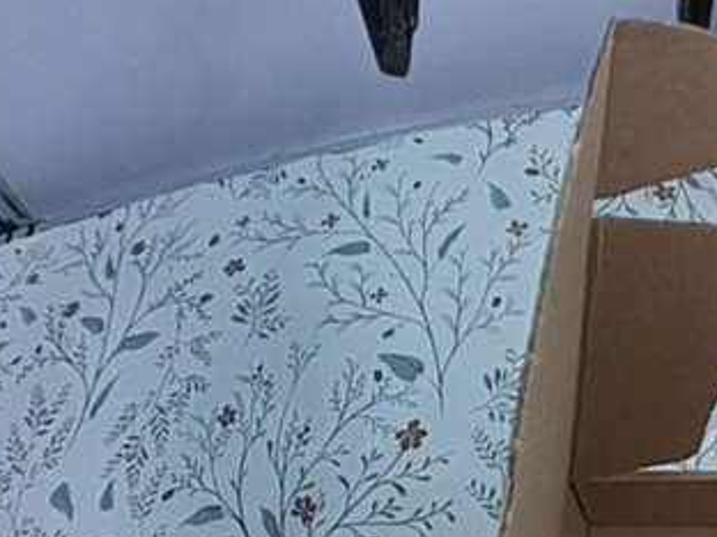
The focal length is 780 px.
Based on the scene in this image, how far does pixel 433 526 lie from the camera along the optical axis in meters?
0.41

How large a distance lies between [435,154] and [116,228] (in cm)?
28.1

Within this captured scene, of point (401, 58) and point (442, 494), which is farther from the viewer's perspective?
point (442, 494)

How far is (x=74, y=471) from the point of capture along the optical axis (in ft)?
1.67

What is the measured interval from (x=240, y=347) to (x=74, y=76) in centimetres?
31.1

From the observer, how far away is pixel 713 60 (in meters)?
0.16

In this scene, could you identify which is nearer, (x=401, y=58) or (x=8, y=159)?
(x=401, y=58)

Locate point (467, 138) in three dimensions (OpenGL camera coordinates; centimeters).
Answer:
(8.2, 10.0, -59.4)

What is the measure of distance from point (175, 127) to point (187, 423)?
30.8 centimetres

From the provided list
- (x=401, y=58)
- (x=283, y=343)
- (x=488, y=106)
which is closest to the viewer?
(x=401, y=58)

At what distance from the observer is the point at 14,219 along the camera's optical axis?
0.77 m

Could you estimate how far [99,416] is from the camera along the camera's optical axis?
0.53 metres

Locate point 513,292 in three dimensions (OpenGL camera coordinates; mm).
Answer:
(98, -15, -489)

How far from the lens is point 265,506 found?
0.45 m

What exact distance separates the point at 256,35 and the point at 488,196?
0.24 m

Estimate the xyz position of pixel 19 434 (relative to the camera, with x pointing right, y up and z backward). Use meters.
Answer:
(-0.259, -0.118, -0.548)

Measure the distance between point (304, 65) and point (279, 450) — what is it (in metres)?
0.34

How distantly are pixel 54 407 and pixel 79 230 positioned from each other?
186 mm

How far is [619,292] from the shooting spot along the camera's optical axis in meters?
0.23

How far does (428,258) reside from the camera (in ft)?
1.73

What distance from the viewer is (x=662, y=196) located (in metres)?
0.50

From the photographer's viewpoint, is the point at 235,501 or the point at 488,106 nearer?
the point at 235,501

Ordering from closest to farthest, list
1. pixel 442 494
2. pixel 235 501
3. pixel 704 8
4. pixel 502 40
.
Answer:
1. pixel 704 8
2. pixel 442 494
3. pixel 235 501
4. pixel 502 40
